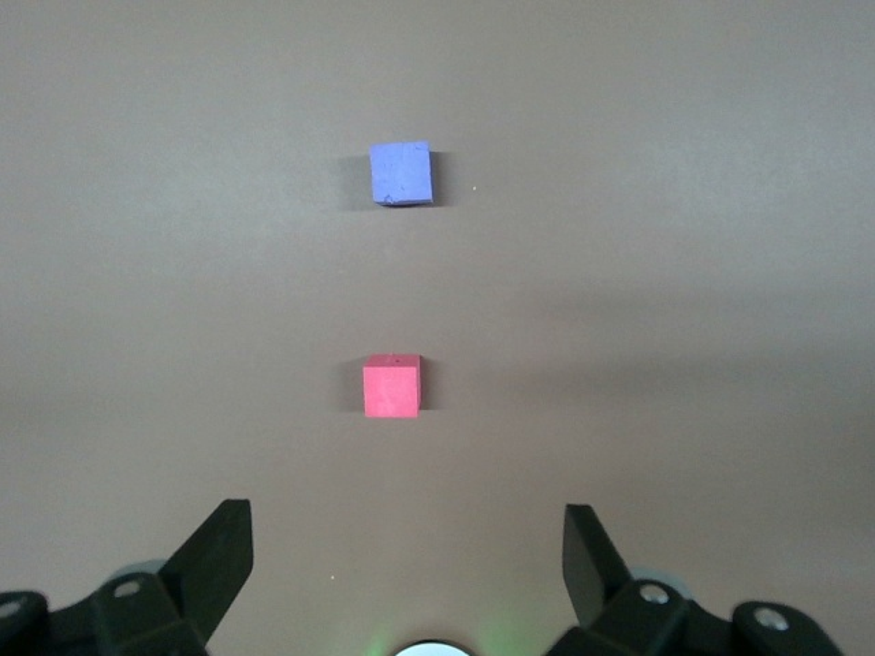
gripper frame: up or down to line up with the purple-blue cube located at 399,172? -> Move up.
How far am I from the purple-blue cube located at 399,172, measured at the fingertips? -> Around 44.7 cm, I'd say.
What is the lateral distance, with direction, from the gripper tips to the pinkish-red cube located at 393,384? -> It's 4.5 cm left.
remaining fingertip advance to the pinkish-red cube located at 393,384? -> 42.5 cm.
